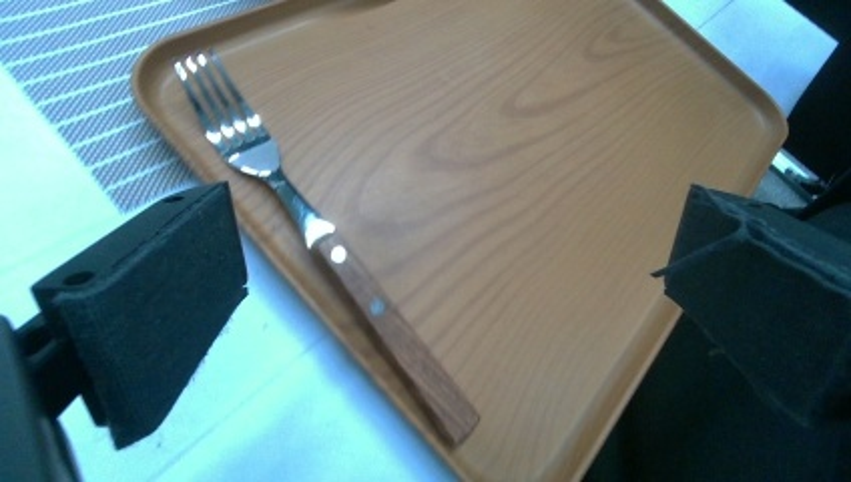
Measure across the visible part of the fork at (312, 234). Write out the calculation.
Actual size ≈ 21.6 cm
Endpoints: (184, 59), (463, 440)
Size in the image = √((463 - 184)² + (440 - 59)²) = 472 px
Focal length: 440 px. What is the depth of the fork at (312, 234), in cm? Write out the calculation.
Depth = focal length · actual size / size in the image = 440 · 21.6 / 472 = 20.1 cm
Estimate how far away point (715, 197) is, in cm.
7.7
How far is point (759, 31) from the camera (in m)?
0.42
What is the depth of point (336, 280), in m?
0.18
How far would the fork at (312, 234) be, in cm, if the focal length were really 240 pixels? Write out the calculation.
Depth = focal length · actual size / size in the image = 240 · 21.6 / 472 = 11.0 cm
